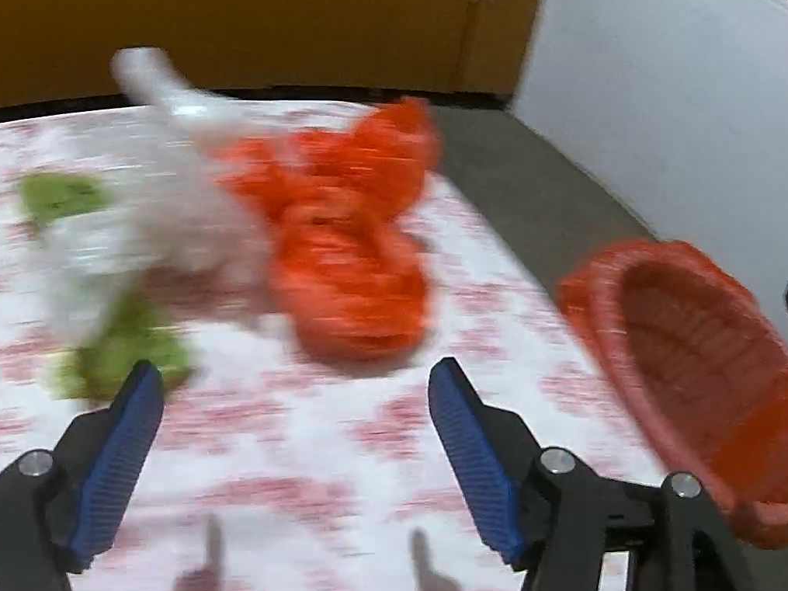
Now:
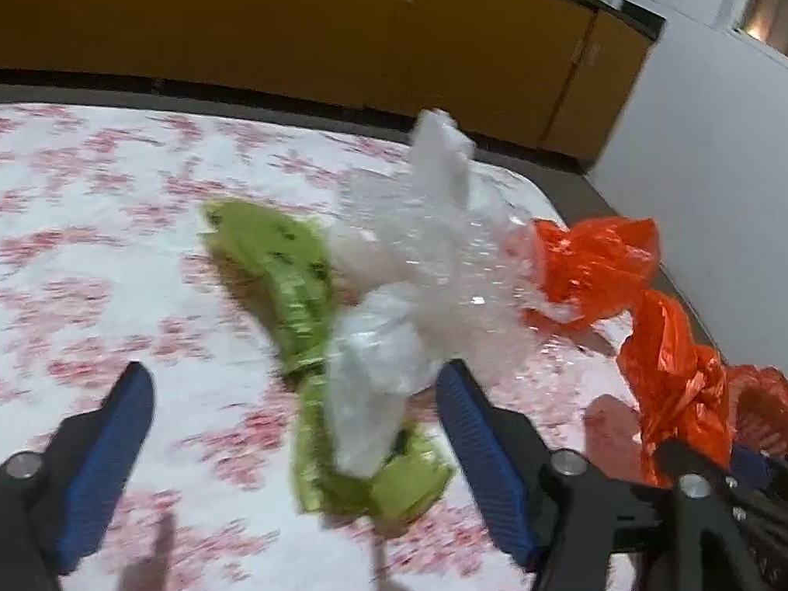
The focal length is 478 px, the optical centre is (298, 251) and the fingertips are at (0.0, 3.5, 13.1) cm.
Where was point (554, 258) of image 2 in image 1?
[312, 157]
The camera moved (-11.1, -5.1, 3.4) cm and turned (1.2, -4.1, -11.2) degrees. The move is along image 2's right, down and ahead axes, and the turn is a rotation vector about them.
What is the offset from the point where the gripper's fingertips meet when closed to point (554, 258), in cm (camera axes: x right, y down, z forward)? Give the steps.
In image 1: (312, 157)
Lens distortion: too large to triangulate
Depth ≈ 25.7 cm
Right of the camera ≈ 15.3 cm
Down from the camera ≈ 0.4 cm
From the fingertips = (right, down, depth) − fingertips = (15.3, 0.4, 25.7) − (0.0, 3.5, 13.1) = (15.3, -3.1, 12.6) cm
Would the fingertips close on that exact spot? no
